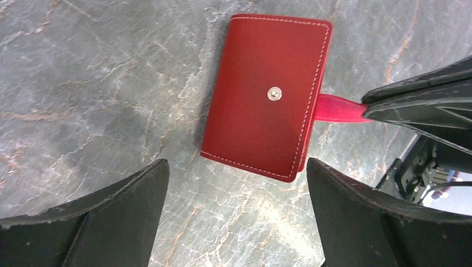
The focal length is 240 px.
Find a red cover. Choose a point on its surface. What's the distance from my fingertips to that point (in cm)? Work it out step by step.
Where the fingertips would meet: at (236, 164), depth ≈ 14.9 cm
Red cover: at (257, 130), depth ≈ 15.6 cm
Ahead = object depth − fingertip depth = 15.6 − 14.9 = 0.7 cm
Right of the fingertips ≈ 1.4 cm
Down from the fingertips ≈ -2.1 cm
Straight-line distance = √(ahead² + right² + down²) = √(0.7² + 1.4² + (-2.1)²) = 2.6 cm
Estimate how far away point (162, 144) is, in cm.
16.9
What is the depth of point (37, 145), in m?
0.135
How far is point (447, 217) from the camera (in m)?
0.060
